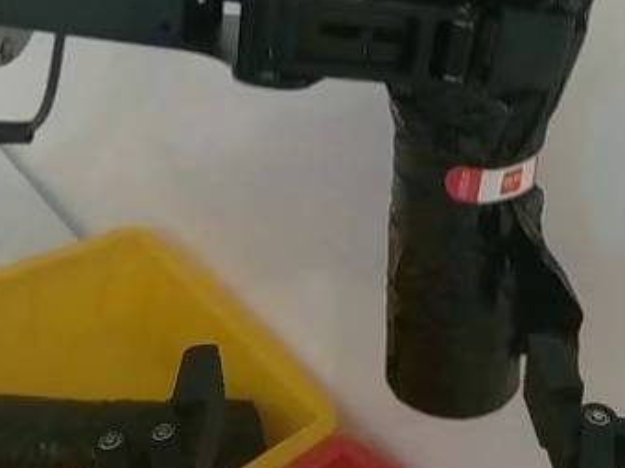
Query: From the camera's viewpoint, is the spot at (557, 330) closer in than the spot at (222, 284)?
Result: yep
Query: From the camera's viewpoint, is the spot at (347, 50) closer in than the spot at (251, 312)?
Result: yep
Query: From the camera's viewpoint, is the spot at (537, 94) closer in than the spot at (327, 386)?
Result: yep
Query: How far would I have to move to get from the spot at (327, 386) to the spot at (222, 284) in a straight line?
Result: Just about 9.3 centimetres.
